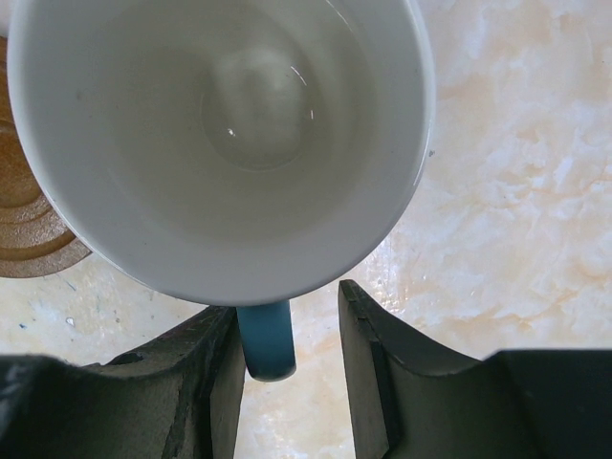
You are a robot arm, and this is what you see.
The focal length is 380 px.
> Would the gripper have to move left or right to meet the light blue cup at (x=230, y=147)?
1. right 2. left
2.
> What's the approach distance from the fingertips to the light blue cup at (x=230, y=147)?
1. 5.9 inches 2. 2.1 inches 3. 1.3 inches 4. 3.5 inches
2.
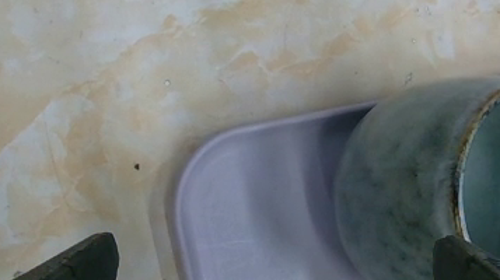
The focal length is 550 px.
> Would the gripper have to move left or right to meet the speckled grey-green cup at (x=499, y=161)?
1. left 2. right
2.
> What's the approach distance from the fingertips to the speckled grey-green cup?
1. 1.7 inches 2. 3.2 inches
2.
